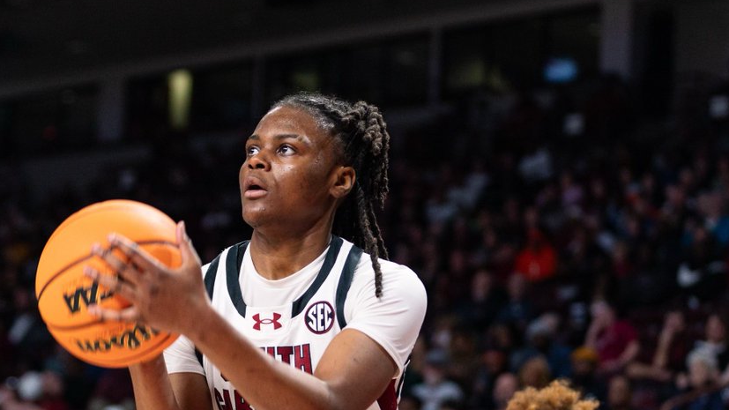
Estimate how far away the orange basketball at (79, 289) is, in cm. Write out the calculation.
Endpoints: (109, 200), (109, 368)
Real span ~ 30.5 cm
Apparent span = 368 - 200 = 168 px
Focal length ~ 1260 px
Distance from the camera = focal length * real span / apparent span = 1260 * 30.5 / 168 = 228.8 cm
